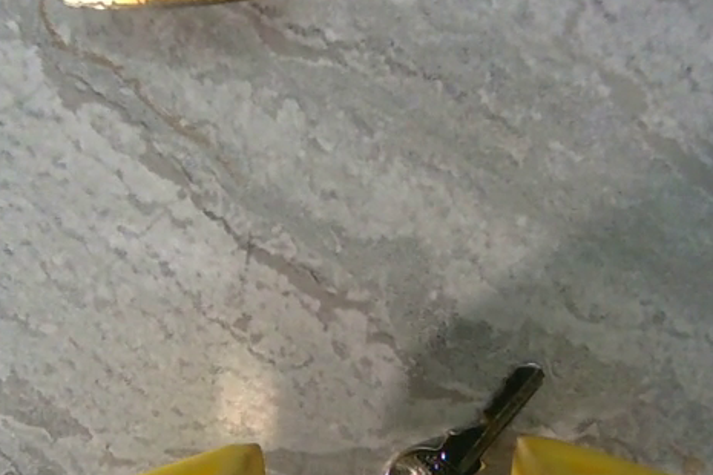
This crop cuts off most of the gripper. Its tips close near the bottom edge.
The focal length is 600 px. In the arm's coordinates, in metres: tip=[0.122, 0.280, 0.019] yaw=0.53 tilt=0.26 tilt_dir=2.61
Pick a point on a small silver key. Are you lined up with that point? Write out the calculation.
Small silver key: pixel (437, 469)
Where the gripper would land: (394, 450)
Offset right in the image ≈ 0.008 m
Offset up in the image ≈ -0.002 m
Image right, in the arm's axes = (cos(yaw), sin(yaw)) = (cos(0.53), sin(0.53)) = (0.863, 0.506)
Image up, in the arm's axes = (-sin(yaw), cos(yaw)) = (-0.506, 0.863)
Move = offset right × image right + offset up × image up = 0.008 × (0.863, 0.506) + (-0.002) × (-0.506, 0.863) = (0.008, 0.002) m
Target = tip + move = (0.122, 0.280) + (0.008, 0.002) = (0.130, 0.282) m
Length of the move = √(0.008² + 0.002²) = 0.008 m
Lined up (within 0.02 m)? 0.008 < 0.02, so yes
